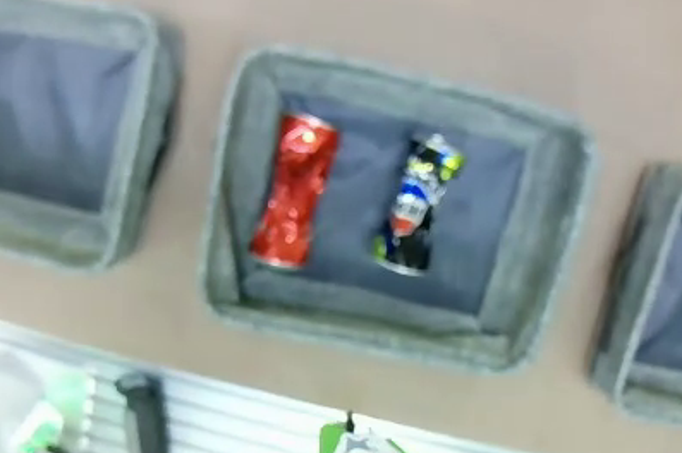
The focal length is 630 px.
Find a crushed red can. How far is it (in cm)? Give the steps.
Pixel: (308, 139)
Edge pixels: (276, 267), (314, 117)
Span in the image = √((314 - 276)² + (267 - 117)²) = 155 px
Physical span ≈ 12.4 cm
Distance = focal length × physical span / span in the image = 630 × 12.4 / 155 = 50.4 cm
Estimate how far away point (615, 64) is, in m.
0.499
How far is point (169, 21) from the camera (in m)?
0.506
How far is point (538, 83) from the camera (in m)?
0.509
